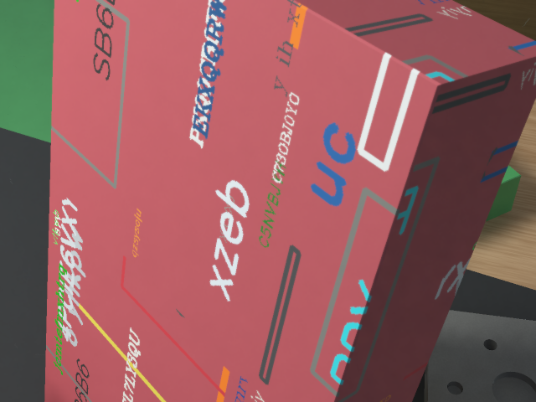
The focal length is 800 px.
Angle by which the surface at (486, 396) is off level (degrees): 0
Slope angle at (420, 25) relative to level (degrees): 13
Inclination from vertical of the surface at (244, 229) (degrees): 13
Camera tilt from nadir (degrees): 47
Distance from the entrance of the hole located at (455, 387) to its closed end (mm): 4
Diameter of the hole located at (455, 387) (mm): 8
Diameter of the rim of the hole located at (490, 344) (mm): 7
